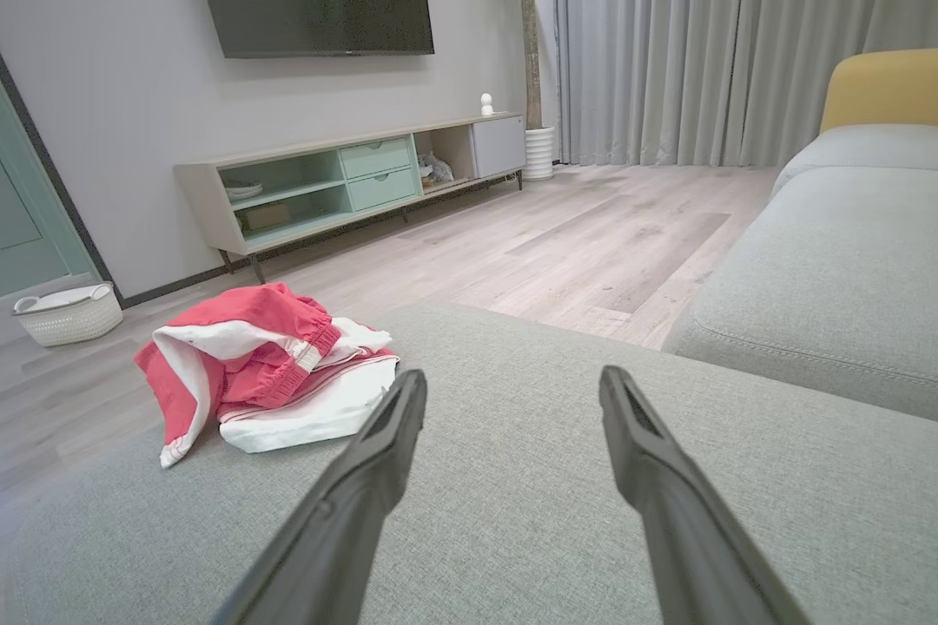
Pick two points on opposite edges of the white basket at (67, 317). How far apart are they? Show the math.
Physical span ~ 19.9 cm
Opposite edges: (62, 291), (72, 343)
Span in the image = sqrt((72 - 62)**2 + (343 - 291)**2) = 53 px
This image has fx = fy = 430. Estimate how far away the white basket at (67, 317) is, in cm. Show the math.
Depth = focal length * physical span / span in the image = 430 * 19.9 / 53 = 161.5 cm
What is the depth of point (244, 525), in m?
0.287
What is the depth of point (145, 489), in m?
0.336
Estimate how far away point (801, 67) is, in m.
2.708
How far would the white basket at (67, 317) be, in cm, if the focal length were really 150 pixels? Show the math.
Depth = focal length * physical span / span in the image = 150 * 19.9 / 53 = 56.3 cm
